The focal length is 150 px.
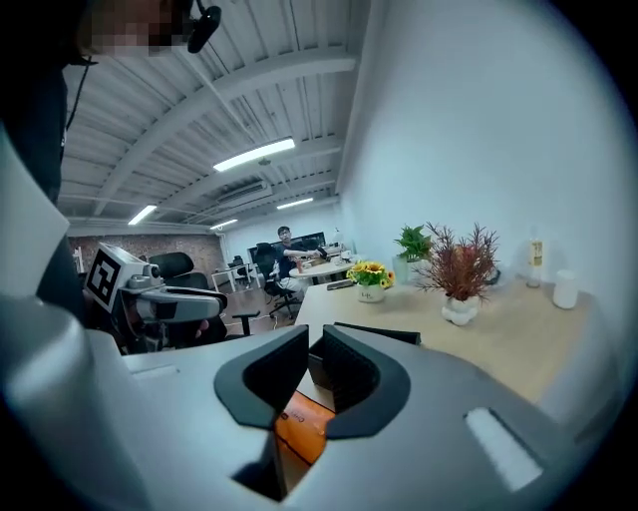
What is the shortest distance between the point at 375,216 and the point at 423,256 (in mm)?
1556

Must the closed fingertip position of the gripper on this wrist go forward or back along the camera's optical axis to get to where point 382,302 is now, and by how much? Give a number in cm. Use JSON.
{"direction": "forward", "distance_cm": 48.3}

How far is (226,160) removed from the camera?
1.786 m

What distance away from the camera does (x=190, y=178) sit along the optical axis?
8.639 ft

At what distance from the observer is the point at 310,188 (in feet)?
14.908

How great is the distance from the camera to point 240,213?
5012mm

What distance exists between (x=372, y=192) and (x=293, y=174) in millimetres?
2732

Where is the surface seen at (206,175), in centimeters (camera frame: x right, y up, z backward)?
(-255.7, 176.3, -280.1)

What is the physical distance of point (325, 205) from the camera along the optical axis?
4.937 metres

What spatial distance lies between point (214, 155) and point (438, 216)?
11.665 ft

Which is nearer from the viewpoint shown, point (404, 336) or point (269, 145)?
point (404, 336)

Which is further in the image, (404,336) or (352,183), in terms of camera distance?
(352,183)

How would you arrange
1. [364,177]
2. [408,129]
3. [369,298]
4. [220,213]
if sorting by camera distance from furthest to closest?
[220,213] → [364,177] → [408,129] → [369,298]

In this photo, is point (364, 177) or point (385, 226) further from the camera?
point (364, 177)

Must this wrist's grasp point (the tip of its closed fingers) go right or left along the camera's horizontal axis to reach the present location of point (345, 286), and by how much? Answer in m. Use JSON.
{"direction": "right", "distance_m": 0.178}

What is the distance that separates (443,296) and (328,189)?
4.932 meters

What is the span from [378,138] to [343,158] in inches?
64.33

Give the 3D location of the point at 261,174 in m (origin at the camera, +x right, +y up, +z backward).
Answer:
(-1.393, 1.931, -3.401)

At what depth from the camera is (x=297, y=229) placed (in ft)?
16.372

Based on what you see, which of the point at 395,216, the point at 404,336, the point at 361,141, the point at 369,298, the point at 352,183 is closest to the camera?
the point at 404,336

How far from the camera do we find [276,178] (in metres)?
3.864

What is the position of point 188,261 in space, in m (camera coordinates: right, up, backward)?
(-1.029, -0.086, -0.989)

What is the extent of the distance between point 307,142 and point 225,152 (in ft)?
5.343

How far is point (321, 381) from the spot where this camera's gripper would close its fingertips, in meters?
0.270

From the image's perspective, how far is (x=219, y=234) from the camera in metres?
5.014

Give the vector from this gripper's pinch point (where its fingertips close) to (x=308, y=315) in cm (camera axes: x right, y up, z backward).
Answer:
(-3.2, -23.2, -52.5)

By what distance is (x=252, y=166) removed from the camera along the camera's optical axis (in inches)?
104.70
